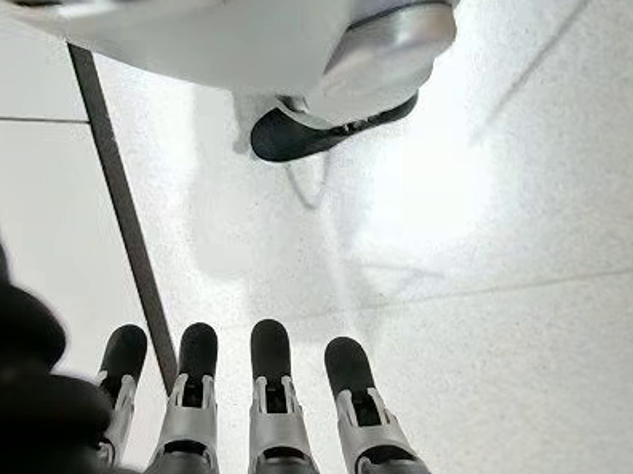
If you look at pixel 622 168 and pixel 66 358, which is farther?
pixel 622 168

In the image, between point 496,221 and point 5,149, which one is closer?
point 5,149

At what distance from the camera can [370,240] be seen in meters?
0.637

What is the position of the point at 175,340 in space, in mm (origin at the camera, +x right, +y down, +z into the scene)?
(-194, 144, 672)

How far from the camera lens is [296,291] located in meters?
0.654

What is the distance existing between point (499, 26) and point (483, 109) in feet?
0.272

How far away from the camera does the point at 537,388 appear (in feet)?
2.209

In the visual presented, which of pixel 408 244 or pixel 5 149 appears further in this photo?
pixel 408 244

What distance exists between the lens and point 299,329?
665mm

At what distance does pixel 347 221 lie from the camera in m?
0.633

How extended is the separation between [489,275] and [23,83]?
1.779 feet

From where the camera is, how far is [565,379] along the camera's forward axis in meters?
0.670

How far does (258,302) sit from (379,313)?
0.151 metres

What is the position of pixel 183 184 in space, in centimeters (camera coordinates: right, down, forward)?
(-17.1, -6.9, 62.9)

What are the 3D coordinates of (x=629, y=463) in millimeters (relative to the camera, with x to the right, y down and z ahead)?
(354, 267, 693)

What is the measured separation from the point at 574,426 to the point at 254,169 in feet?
1.593

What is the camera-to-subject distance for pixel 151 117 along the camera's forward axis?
2.011 feet

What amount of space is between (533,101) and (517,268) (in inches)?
7.25

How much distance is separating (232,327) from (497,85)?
1.370 feet

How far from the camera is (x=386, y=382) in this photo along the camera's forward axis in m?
0.677

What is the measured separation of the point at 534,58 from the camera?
1.942 ft
